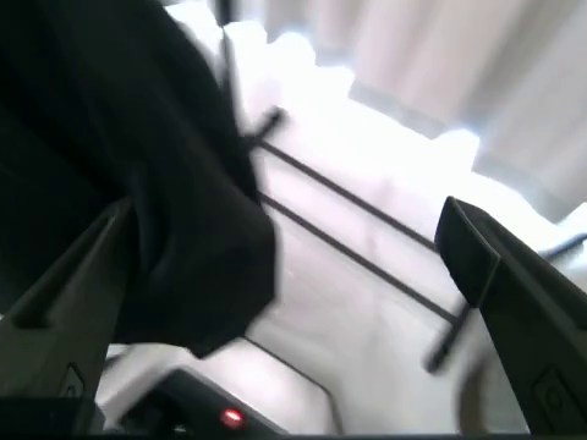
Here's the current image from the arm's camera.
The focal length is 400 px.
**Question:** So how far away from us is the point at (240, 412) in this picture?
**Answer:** Depth: 0.647 meters.

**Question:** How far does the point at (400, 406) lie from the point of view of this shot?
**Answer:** 0.903 meters from the camera.

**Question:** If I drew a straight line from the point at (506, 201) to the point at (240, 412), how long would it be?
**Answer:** About 0.909 meters, straight-line.

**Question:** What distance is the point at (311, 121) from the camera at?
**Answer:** The camera is 1.206 meters from the point at (311, 121).

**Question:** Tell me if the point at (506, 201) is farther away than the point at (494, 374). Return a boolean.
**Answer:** true

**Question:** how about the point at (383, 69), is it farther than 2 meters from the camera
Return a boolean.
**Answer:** false

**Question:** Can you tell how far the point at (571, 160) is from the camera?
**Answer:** 1.137 meters from the camera.

